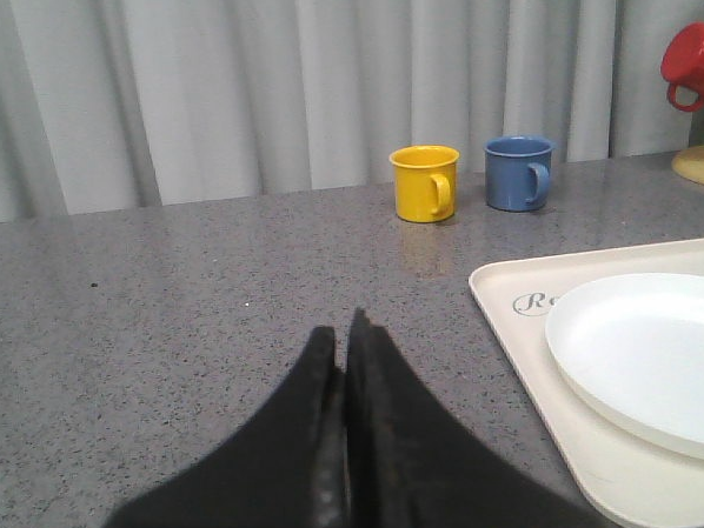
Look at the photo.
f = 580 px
- the spot at (233, 117) distance to camera (cm): 71
- camera range to the spot at (619, 25) (cm): 73
- the spot at (233, 117) distance from the spot at (526, 38) (cm): 38
- farther of the spot at (365, 449) and the spot at (206, 205): spot at (206, 205)
- lens-to-spot at (604, 45) distance (cm): 72
